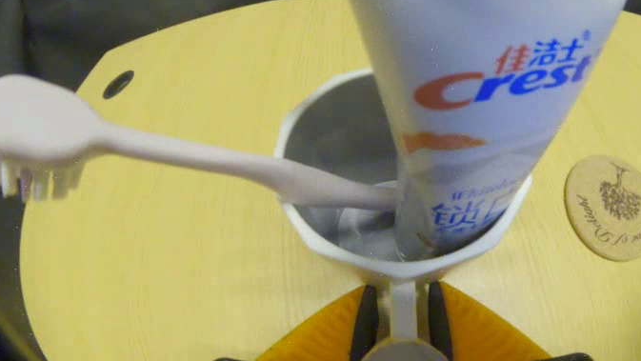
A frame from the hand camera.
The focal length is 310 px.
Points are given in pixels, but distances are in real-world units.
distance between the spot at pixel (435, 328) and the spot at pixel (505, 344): 0.03 m.
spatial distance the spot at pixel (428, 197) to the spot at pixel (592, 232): 0.15 m.
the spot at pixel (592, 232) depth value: 0.13 m.
